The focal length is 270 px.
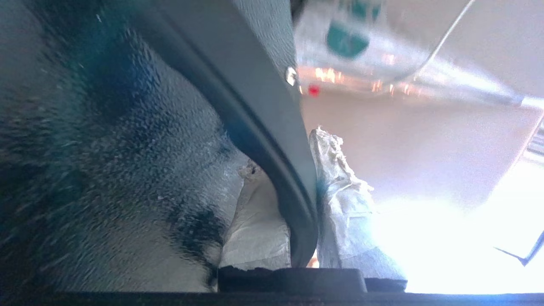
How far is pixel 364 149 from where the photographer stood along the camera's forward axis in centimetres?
71.1

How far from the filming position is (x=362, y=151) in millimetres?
713

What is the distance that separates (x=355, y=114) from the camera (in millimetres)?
698
